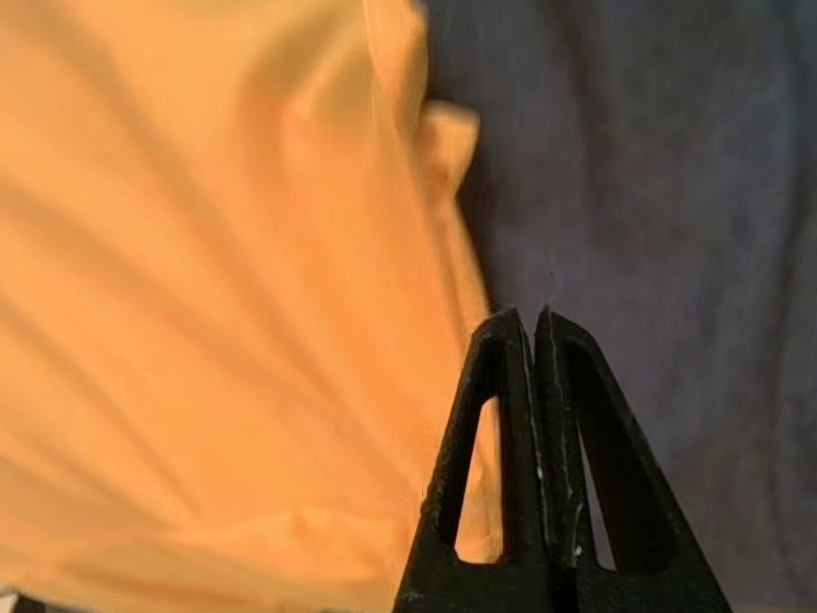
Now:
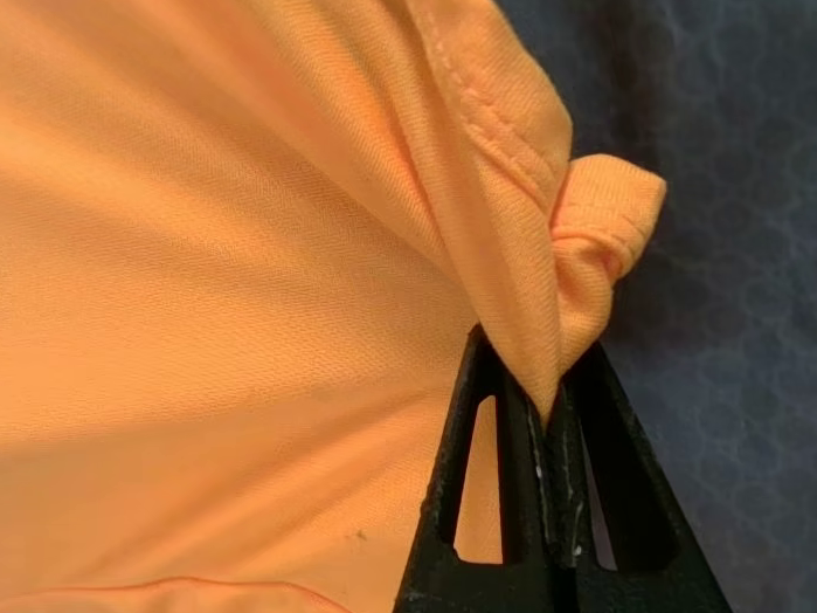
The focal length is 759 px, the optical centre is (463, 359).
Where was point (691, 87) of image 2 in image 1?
[630, 45]
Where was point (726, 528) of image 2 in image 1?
[687, 400]
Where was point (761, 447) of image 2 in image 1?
[709, 331]
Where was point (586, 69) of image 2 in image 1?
[549, 37]
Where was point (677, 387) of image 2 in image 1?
[639, 287]
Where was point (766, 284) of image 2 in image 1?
[701, 198]
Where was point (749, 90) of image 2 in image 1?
[675, 45]
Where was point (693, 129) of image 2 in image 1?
[634, 78]
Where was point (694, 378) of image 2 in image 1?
[652, 278]
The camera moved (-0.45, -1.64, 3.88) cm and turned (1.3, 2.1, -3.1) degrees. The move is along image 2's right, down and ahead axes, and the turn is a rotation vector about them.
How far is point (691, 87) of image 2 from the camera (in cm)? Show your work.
Match in image 1: (630, 45)
Lens distortion: small
With the camera's turn undone = (630, 45) rotated by (-1.3, -2.1, 3.1) degrees = (616, 76)
Shift in x = 616 - 691 = -75 px
Pixels from centre = 616 - 463 = 153 px
Depth = (focal length · move right - pixels from centre · move ahead) / shift = (759 · (-0.45) - 153 · 3.88) / (-75) = (-341.55 - 593.64) / (-75) = -935.19 / (-75) = 12.5 cm
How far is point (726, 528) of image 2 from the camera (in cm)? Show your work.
Match in image 1: (687, 400)
Lens distortion: small
With the camera's turn undone = (687, 400) rotated by (-1.3, -2.1, 3.1) degrees = (654, 428)
Shift in y = 428 - 528 = -100 px
Pixels from centre = 428 - 359 = 69 px
Depth = (focal length · move down - pixels from centre · move ahead) / shift = (759 · (-1.64) - 69 · 3.88) / (-100) = (-1244.76 - 267.72) / (-100) = -1512.48 / (-100) = 15.1 cm
